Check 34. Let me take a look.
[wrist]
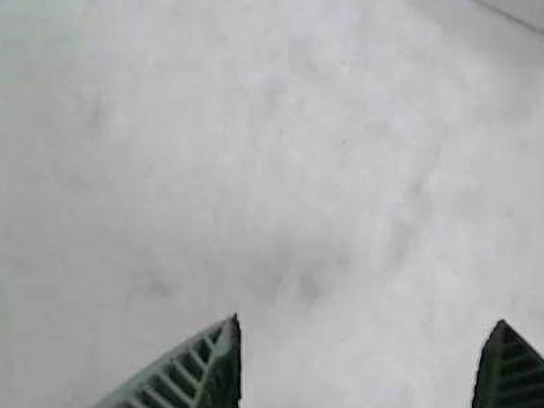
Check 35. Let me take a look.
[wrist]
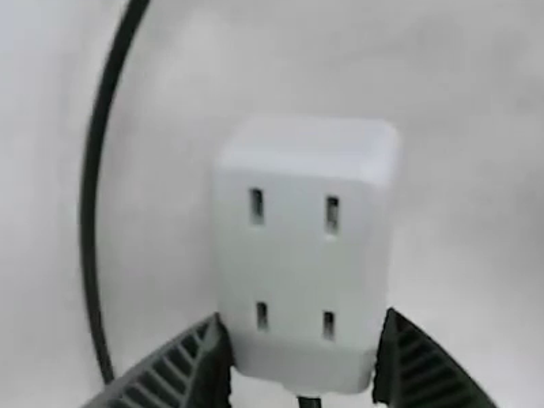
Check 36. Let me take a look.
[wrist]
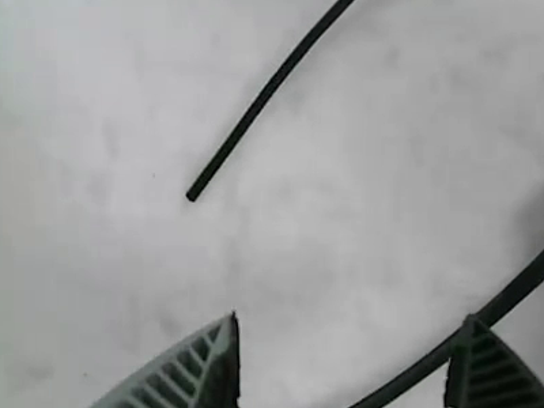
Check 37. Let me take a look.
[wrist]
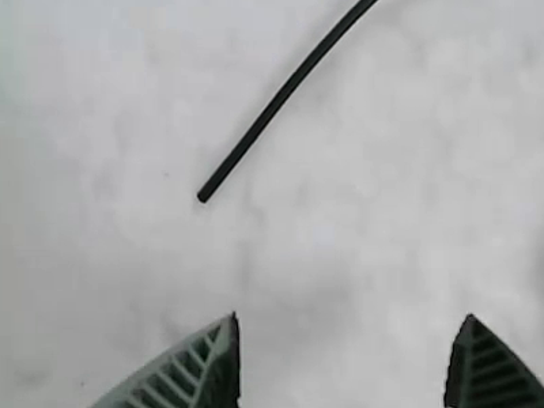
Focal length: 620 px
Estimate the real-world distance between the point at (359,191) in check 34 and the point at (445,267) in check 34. About 29 millimetres.
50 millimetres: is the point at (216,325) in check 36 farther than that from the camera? Yes.
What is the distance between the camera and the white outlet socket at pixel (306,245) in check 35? About 106 millimetres.
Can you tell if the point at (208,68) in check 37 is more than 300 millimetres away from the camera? No.
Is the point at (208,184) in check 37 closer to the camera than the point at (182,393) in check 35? No.
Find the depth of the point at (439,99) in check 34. About 161 millimetres.
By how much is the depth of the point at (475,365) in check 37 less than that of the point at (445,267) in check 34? 41 millimetres.
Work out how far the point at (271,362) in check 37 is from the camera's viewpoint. About 149 millimetres.
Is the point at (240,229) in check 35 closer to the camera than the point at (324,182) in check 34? Yes.
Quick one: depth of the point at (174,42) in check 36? About 166 millimetres.
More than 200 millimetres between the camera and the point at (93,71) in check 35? No.
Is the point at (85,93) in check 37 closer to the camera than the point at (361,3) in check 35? No.
